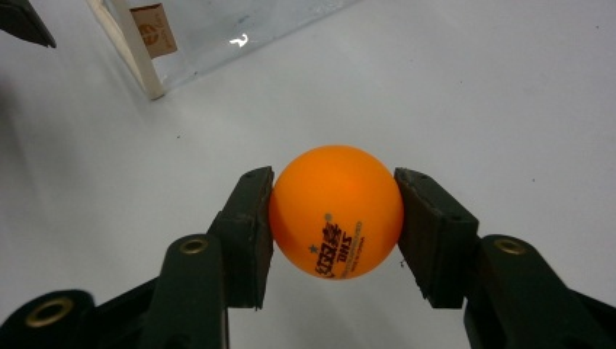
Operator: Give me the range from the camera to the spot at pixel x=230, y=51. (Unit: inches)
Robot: 9.1 in.
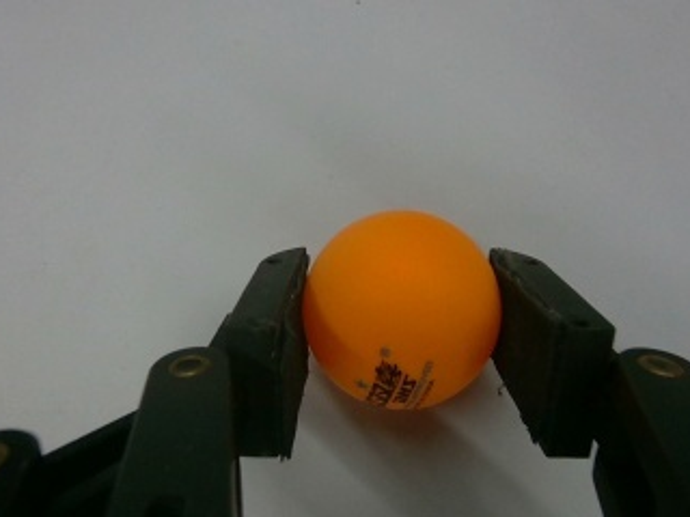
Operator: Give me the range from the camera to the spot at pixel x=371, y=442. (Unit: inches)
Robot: 4.2 in.
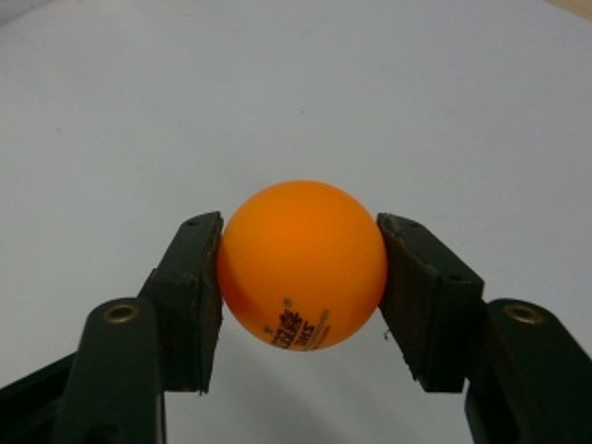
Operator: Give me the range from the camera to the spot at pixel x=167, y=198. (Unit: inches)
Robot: 7.6 in.
